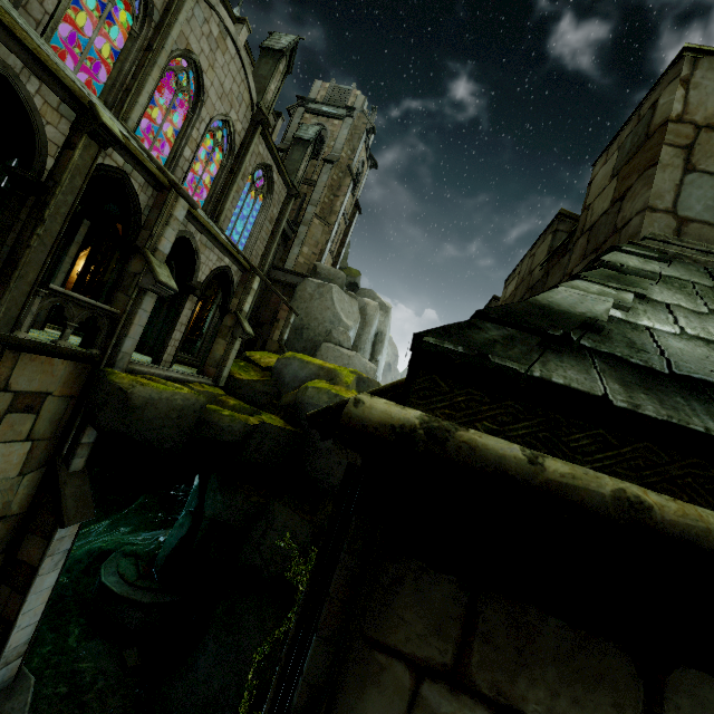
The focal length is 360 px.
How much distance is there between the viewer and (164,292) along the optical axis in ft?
35.3

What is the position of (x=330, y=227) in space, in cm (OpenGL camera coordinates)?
(-203, 1007, -2766)

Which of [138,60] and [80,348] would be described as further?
[138,60]

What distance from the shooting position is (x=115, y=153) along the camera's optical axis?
910cm

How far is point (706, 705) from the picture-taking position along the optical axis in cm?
104

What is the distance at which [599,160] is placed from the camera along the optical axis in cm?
408

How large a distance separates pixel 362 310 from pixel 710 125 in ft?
86.4

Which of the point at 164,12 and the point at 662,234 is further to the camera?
the point at 164,12

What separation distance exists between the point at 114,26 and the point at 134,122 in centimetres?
1594

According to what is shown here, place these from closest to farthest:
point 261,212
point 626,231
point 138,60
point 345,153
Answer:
point 626,231
point 138,60
point 261,212
point 345,153

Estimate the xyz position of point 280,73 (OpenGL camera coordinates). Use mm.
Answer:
(-4050, 15049, -18922)

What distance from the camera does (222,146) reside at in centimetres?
1706

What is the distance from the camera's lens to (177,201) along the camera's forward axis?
35.3 feet

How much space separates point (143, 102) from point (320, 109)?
66.9 ft

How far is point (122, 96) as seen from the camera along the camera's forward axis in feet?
38.0

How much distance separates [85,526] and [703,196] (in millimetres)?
27981

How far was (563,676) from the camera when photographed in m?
1.09

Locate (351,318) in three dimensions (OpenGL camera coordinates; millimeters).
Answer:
(-368, 2820, -26156)

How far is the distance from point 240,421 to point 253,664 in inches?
288

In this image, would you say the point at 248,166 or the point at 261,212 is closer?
the point at 248,166

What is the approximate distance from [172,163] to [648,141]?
16177mm

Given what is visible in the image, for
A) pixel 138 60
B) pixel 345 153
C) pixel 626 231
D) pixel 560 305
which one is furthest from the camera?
pixel 345 153

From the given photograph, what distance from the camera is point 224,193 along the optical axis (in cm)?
1747
